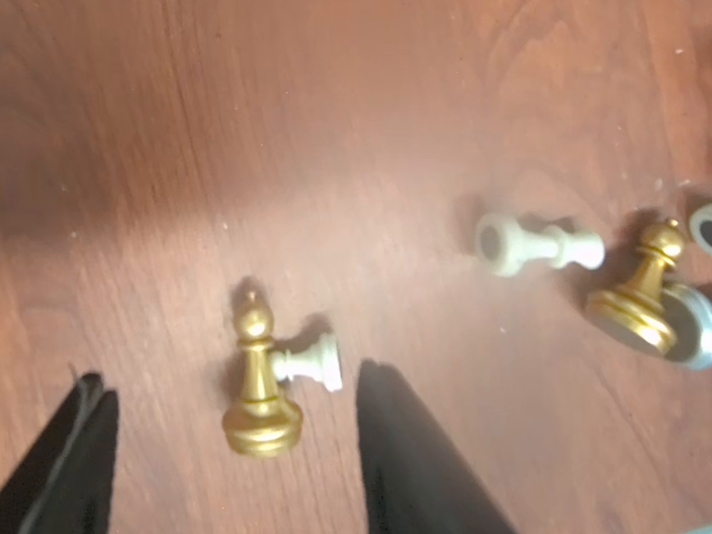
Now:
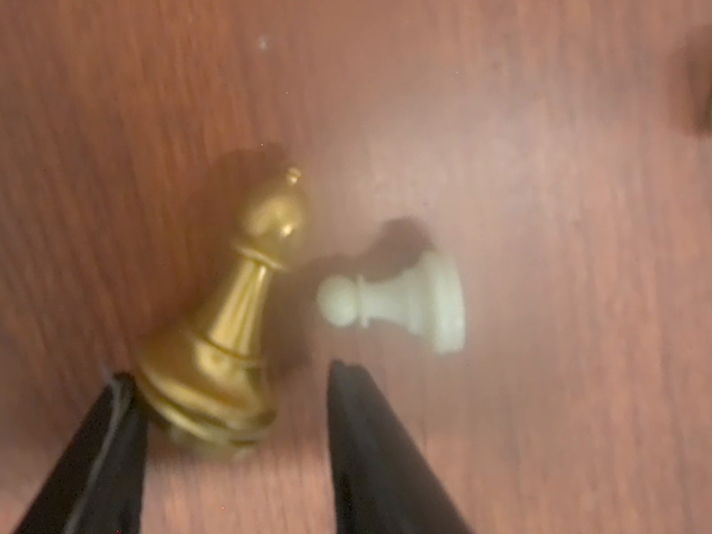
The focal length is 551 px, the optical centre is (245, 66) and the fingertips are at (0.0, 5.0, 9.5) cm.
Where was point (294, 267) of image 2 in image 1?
[267, 348]
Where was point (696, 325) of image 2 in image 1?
[490, 367]
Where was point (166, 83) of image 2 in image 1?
[175, 250]
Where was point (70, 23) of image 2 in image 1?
[123, 224]
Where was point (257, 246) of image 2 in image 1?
[250, 338]
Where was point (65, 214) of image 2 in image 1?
[122, 327]
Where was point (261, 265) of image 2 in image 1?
[256, 349]
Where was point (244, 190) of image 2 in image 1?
[221, 305]
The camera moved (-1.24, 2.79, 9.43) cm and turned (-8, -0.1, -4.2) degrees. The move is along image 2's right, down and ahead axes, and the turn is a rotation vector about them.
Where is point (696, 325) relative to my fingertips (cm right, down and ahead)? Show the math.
Same point in image 1: (490, 367)
Lens distortion: small
With the camera's turn undone = (490, 367) rotated by (8, 0.1, 4.2) degrees = (457, 289)
Parallax in x = 457 - 696 = -239 px
Pixels from centre = 457 - 245 = 212 px
Depth = (focal length * move right - pixels from centre * move ahead) / parallax = (551 * (-1.24) - 212 * 9.43) / (-239) = (-683.24 - 1999.16) / (-239) = -2682.4 / (-239) = 11.2 cm
Right of the camera ≈ 9.2 cm
Down from the camera ≈ 4.9 cm
Offset = (right, down, depth) - fingertips = (9.2, 4.9, 11.2) - (0.0, 5.0, 9.5) = (9.2, -0.1, 1.7) cm
Between the fingers? no
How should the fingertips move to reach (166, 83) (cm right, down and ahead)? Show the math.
Same point in image 1: (175, 250)
Lens distortion: small, but non-square pixels can throw off triangulation
Estimated depth ≈ 10.1 cm
Right of the camera = (x - centre x) * depth / focal length = (166 - 245) * 10.1 / 551 = -1.4 cm
Down from the camera = (y - centre y) * depth / focal length = (83 - 66) * 10.1 / 551 = 0.3 cm
Offset = (right, down, depth) - fingertips = (-1.4, 0.3, 10.1) - (0.0, 5.0, 9.5) = (-1.4, -4.7, 0.6) cm
Between the fingers? no
